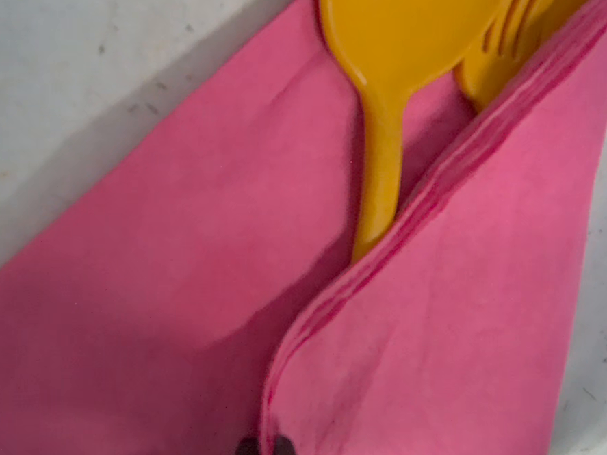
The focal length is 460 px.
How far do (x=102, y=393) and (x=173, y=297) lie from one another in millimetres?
20

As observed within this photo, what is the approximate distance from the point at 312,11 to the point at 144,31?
0.097ft

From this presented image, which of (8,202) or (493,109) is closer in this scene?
(8,202)

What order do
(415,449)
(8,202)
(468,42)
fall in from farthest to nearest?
(415,449), (468,42), (8,202)

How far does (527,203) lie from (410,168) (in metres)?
0.031

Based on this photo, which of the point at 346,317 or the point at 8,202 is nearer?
the point at 8,202

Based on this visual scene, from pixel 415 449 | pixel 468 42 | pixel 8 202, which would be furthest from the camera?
pixel 415 449

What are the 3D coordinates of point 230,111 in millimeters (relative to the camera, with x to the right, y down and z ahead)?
(-13, -19, 79)

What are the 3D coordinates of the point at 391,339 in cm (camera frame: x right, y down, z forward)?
(1.8, 2.2, 10.3)

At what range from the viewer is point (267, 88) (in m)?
0.081

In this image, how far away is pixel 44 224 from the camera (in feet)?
0.239

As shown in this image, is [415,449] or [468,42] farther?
[415,449]

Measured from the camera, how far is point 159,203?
77 millimetres

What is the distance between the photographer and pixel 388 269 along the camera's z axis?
0.098 meters

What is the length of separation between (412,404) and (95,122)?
8.9 cm

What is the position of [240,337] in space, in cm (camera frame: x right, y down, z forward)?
(-1.3, 2.0, 8.9)

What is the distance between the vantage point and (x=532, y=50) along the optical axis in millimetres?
105

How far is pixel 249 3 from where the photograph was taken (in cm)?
7.9

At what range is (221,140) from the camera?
79 millimetres

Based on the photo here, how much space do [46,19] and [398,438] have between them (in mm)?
107

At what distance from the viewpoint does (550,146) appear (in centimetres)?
10.8

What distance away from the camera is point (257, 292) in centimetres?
8.9

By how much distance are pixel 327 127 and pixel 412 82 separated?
0.018 metres
